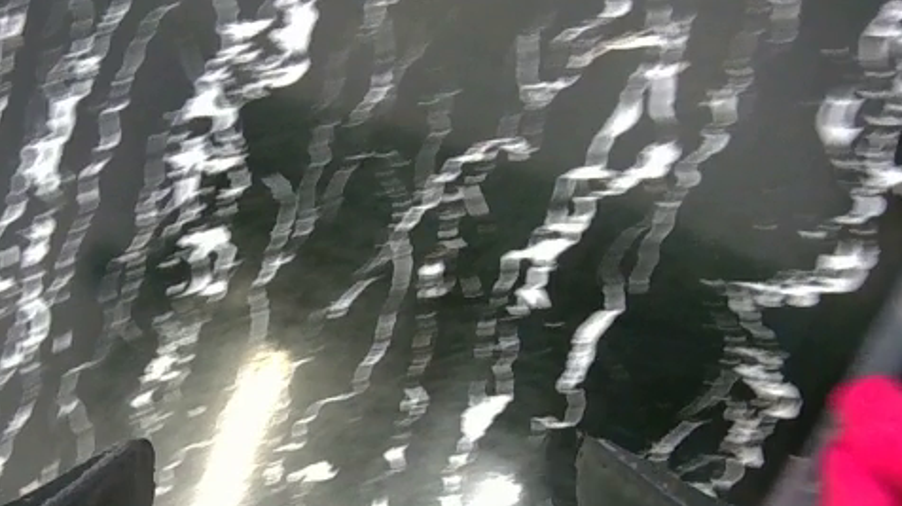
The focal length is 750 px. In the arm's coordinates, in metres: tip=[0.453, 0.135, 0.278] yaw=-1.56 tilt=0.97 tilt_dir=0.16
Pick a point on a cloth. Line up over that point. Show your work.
Cloth: pixel (897, 465)
Going straight down, the gripper lands at: (473, 433)
Offset right in the image ≈ 0.159 m
Offset up in the image ≈ -0.011 m
Image right, in the arm's axes = (cos(yaw), sin(yaw)) = (cos(-1.56), sin(-1.56)) = (0.011, -1.000)
Image up, in the arm's axes = (-sin(yaw), cos(yaw)) = (1.000, 0.011)
Move = offset right · image right + offset up · image up = 0.159 · (0.011, -1.000) + (-0.011) · (1.000, 0.011) = (-0.009, -0.159) m
New position = tip + move = (0.453, 0.135) + (-0.009, -0.159) = (0.444, -0.024) m
Length of the move = √((-0.009)² + (-0.159)²) = 0.159 m
Lined up before the move (within 0.02 m)? 0.159 ≥ 0.02, so no
